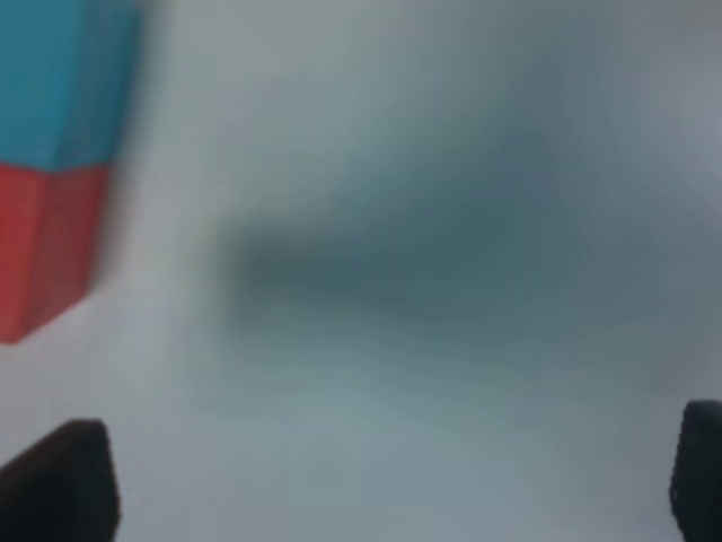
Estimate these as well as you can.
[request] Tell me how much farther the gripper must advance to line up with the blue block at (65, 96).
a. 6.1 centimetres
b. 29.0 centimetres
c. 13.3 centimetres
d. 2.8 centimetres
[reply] a
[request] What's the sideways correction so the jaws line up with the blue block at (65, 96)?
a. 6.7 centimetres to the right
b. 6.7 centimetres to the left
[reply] b
